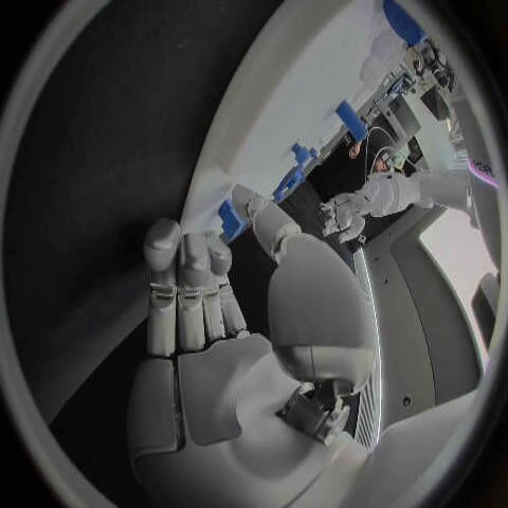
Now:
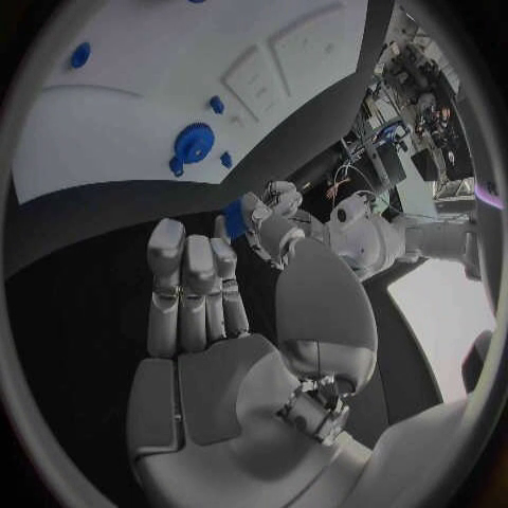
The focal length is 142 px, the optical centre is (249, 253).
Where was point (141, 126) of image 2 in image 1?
[274, 179]
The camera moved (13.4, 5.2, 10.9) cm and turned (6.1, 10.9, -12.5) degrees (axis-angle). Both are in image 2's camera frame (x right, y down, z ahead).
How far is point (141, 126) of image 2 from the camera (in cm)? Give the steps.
Match in image 1: (274, 179)
Lens distortion: too large to triangulate
Depth ≈ 10.5 cm
